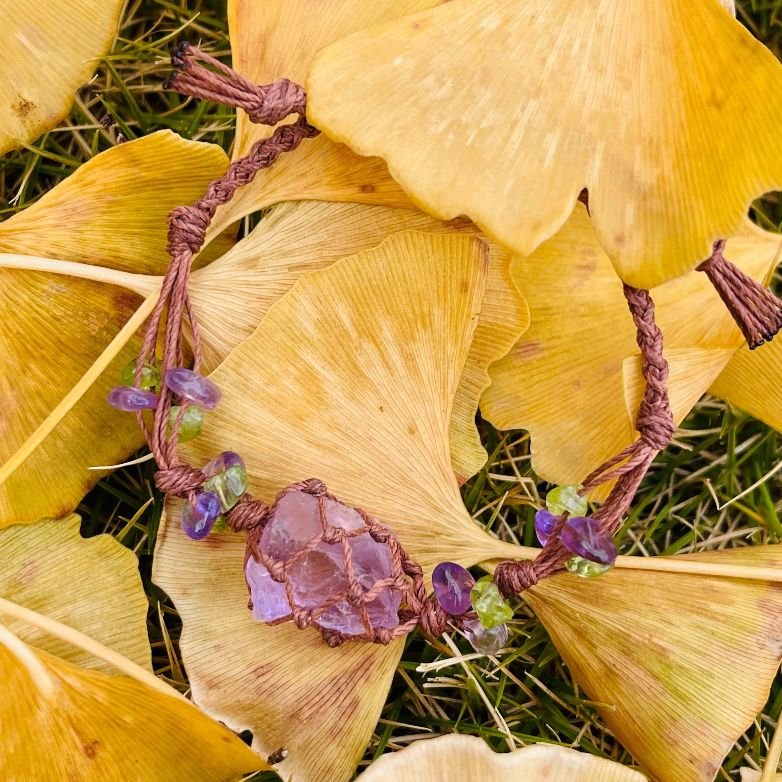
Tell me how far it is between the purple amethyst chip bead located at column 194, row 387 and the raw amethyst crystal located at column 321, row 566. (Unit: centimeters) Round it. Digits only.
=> 3
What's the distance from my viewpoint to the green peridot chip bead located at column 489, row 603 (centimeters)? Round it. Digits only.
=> 18
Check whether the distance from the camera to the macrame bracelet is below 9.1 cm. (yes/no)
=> no
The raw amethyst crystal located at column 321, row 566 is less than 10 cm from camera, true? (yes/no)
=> no
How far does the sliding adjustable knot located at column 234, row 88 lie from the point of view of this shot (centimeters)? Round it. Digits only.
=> 17
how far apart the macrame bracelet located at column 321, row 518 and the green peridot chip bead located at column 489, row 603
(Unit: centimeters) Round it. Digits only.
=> 3
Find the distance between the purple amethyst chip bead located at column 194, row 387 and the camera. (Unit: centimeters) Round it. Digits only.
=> 17
